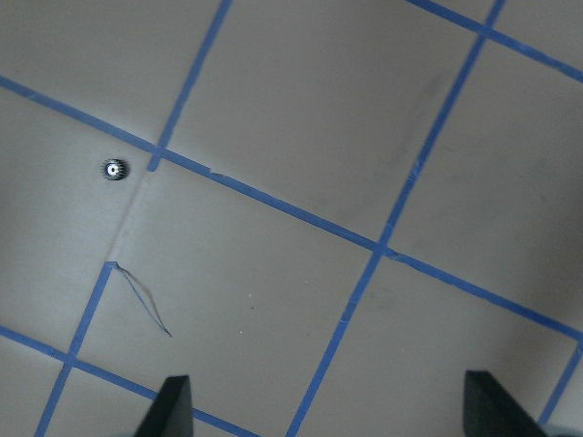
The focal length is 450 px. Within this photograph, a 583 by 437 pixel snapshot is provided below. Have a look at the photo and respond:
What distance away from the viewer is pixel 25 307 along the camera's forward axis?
0.470 m

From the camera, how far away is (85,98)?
45.1 cm

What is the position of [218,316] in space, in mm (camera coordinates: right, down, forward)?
(-76, 103, 469)

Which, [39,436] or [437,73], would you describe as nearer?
[437,73]

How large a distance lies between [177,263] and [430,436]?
1.071ft

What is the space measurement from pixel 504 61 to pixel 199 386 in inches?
17.94

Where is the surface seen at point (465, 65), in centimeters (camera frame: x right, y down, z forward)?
(17.2, -15.2, 44.5)

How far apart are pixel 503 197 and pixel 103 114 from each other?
41.2 centimetres

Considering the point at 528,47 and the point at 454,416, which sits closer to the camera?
the point at 528,47

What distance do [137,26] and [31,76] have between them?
0.119m

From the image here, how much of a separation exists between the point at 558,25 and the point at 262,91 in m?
0.299

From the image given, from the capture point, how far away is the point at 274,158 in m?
0.455

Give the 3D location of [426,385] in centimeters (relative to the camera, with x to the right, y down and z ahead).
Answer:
(14.2, 17.7, 47.3)

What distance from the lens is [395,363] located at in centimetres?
47.1

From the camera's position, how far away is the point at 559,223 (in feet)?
1.499

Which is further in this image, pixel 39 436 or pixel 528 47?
pixel 39 436

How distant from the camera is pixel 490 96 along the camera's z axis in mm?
447

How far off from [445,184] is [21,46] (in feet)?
1.468

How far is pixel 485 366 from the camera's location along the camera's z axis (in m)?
0.470

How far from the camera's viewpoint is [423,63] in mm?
445

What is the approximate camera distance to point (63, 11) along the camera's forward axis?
445 mm
